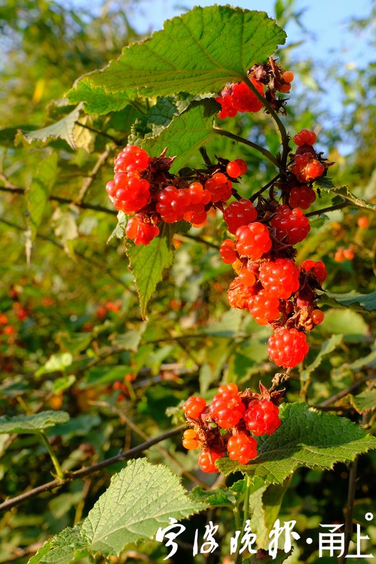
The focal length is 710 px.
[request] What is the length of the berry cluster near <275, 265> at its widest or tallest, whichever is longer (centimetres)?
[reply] 7.1
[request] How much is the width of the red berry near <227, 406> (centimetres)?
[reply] 1.0
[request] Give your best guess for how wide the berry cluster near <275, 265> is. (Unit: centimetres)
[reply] 3.1
